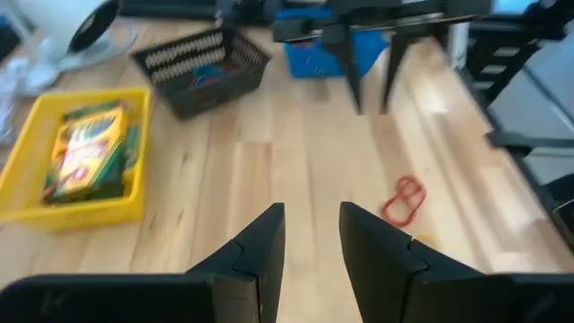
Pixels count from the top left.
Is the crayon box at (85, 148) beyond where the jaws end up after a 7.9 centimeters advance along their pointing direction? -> Yep
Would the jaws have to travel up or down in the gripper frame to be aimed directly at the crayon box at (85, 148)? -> Down
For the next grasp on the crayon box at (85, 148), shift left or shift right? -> Left
